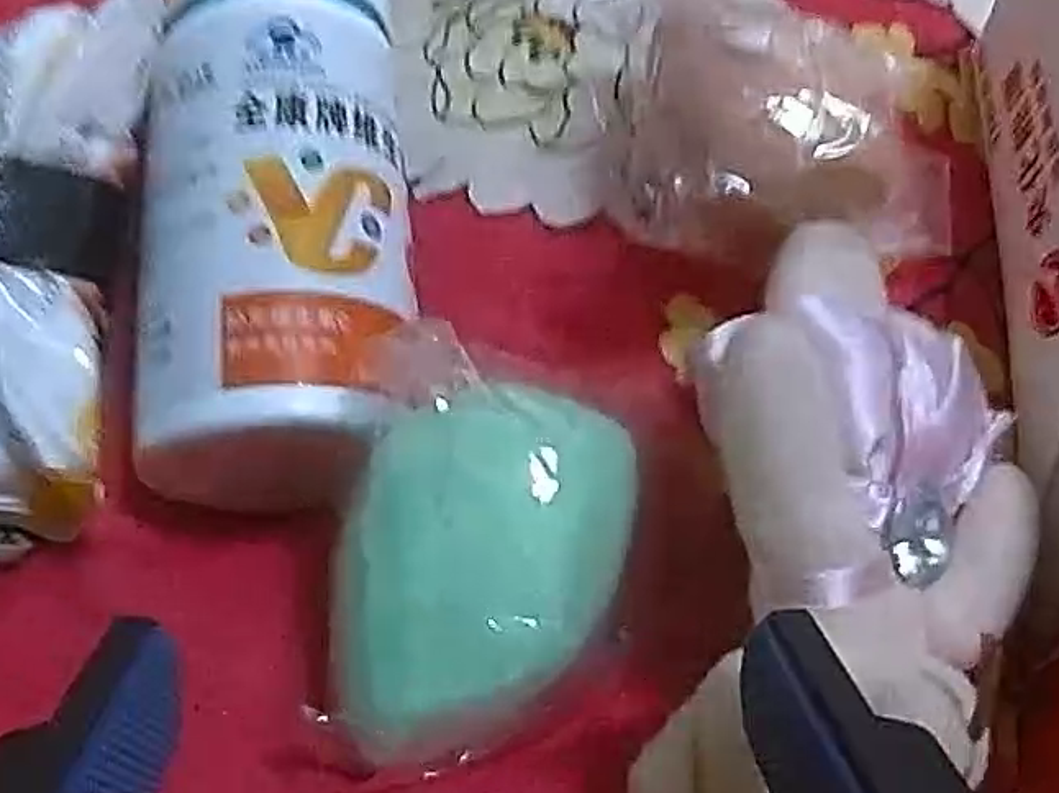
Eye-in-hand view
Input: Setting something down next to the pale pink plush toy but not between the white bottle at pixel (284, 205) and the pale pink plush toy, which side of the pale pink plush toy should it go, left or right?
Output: Right.
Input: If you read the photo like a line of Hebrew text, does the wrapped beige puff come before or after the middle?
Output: Before.
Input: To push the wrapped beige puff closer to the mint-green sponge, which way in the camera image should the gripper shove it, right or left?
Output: Left.
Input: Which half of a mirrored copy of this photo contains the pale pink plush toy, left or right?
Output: Left.
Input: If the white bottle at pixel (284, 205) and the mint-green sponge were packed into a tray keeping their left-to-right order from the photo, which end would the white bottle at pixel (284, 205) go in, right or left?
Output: Left.
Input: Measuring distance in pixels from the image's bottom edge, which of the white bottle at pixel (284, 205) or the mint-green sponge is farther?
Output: The white bottle.
